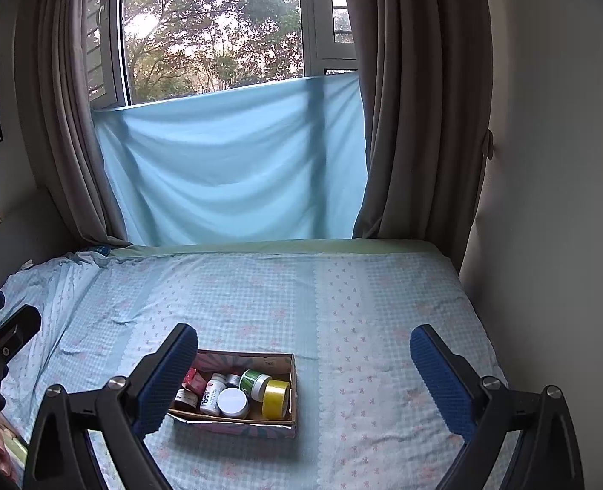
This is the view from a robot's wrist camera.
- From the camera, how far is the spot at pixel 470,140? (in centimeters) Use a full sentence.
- Looking through the camera, the spot at pixel 470,140 is about 74.6cm away.
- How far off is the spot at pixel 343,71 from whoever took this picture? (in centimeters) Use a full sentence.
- The spot at pixel 343,71 is at a depth of 85.4cm.
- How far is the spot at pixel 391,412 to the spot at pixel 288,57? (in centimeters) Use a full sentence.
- In the real scene, the spot at pixel 391,412 and the spot at pixel 288,57 are separated by 122.7cm, point to point.
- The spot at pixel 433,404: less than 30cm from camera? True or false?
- False.
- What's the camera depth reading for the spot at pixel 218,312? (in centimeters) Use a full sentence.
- The picture puts the spot at pixel 218,312 at a depth of 77.3cm.
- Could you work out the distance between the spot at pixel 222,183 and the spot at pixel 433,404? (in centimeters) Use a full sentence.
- As the crow flies, the spot at pixel 222,183 to the spot at pixel 433,404 is 115.1cm.
